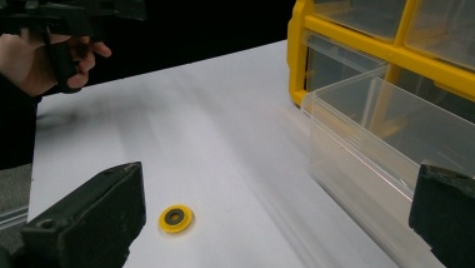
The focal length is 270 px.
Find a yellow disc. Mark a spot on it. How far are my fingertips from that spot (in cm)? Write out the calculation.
Where the fingertips would meet: at (271, 166), depth ≈ 11.2 cm
Yellow disc: at (175, 218), depth ≈ 25.2 cm
Ahead = object depth − fingertip depth = 25.2 − 11.2 = 14.0 cm
Right of the fingertips ≈ -7.7 cm
Down from the fingertips ≈ 5.7 cm
Total distance = √(ahead² + right² + down²) = √(14.0² + (-7.7)² + 5.7²) = 17.0 cm
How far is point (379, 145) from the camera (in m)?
0.17
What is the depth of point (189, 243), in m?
0.23
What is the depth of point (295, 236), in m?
0.23
